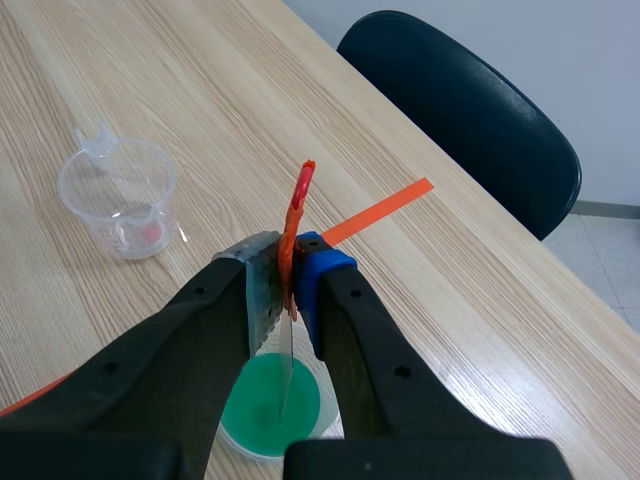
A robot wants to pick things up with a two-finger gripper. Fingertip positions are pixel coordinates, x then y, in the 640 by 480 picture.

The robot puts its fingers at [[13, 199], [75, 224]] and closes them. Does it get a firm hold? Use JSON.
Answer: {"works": false, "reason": "finger_hits_object"}

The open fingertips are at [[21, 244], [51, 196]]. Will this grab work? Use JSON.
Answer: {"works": false, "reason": "misses"}

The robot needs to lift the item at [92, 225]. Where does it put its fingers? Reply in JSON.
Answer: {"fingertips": [[56, 217], [98, 205]]}

